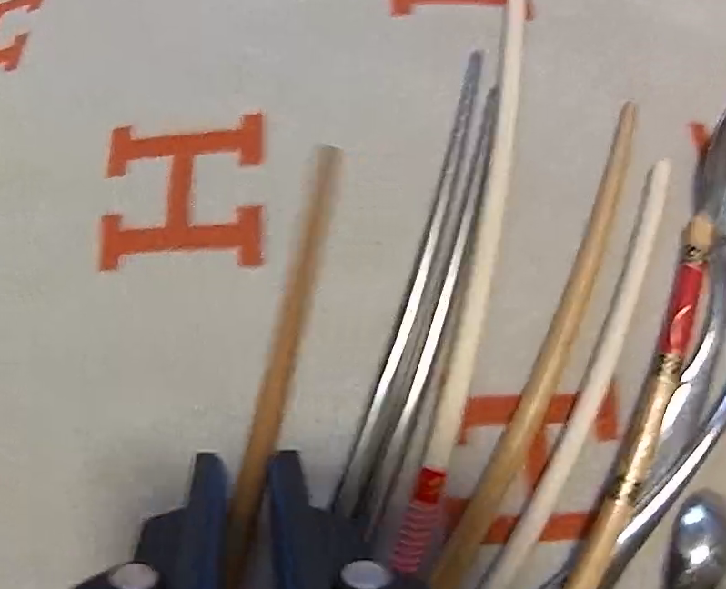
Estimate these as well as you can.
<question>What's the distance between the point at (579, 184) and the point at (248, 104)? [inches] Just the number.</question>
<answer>3.7</answer>
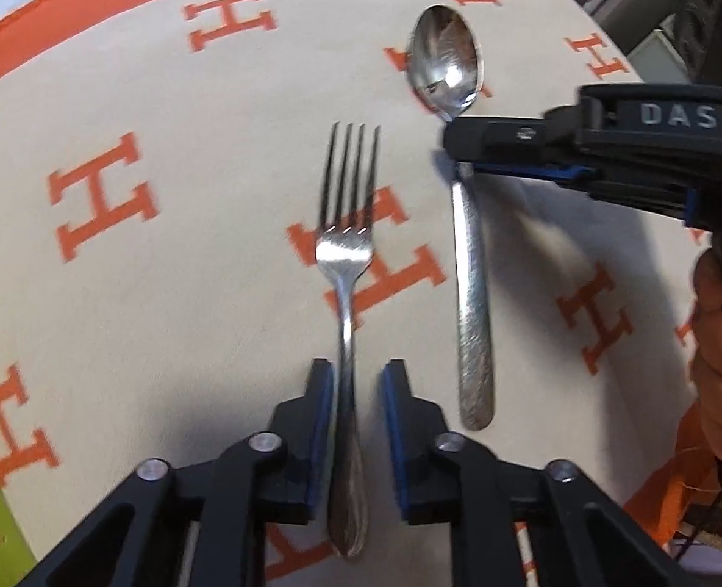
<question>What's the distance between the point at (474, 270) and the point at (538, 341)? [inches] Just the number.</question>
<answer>1.7</answer>
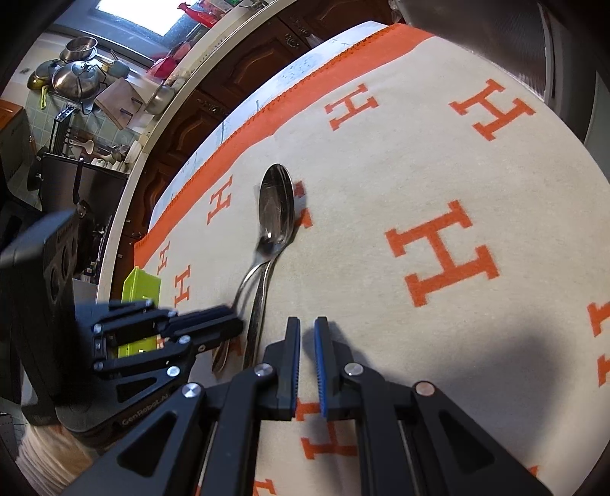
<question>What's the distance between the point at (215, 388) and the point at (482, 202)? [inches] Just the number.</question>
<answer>5.7</answer>
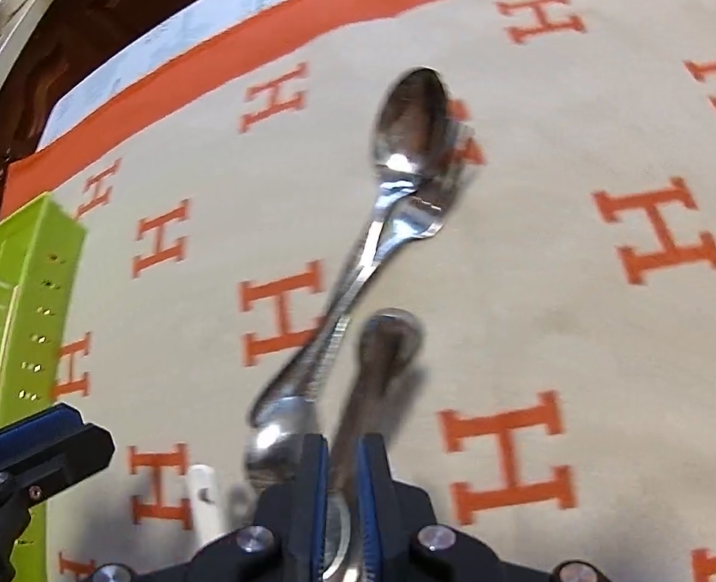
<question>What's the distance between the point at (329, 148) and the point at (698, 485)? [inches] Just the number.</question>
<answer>9.1</answer>
